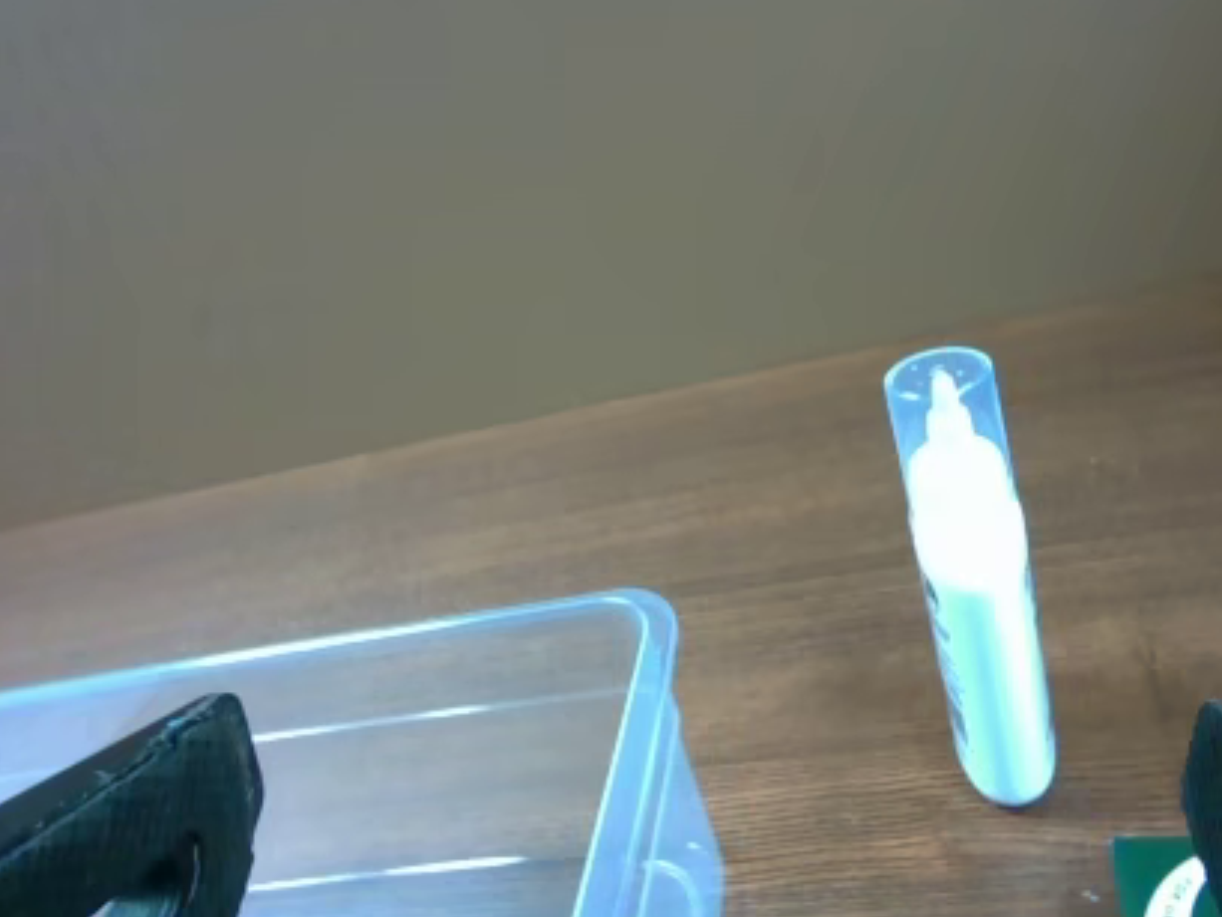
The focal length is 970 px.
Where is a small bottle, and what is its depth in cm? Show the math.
Position in the image: (945, 398)
Edges: (923, 588), (1025, 567)
Size in the image = √((1025 − 923)² + (588 − 567)²) = 104 px
True size ≈ 2.8 cm
Distance from the camera = focal length × true size / size in the image = 970 × 2.8 / 104 = 26.1 cm
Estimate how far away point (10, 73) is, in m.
0.586
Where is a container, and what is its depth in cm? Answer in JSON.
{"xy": [479, 784], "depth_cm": 32.1}
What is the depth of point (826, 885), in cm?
29.1
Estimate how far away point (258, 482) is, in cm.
70.0
